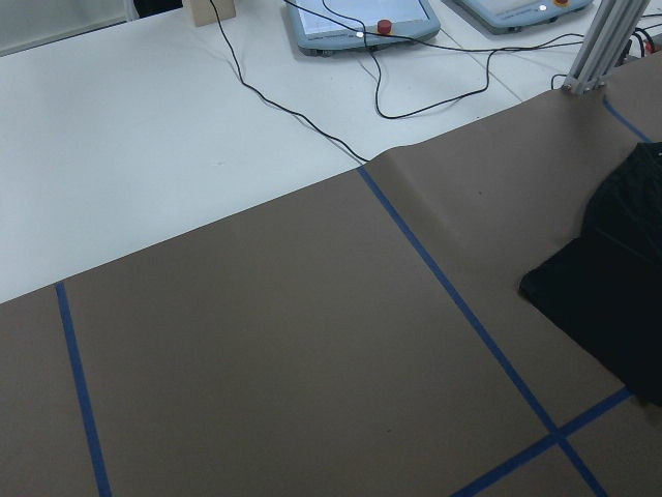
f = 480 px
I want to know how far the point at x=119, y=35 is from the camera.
Estimated at 101.2 cm.
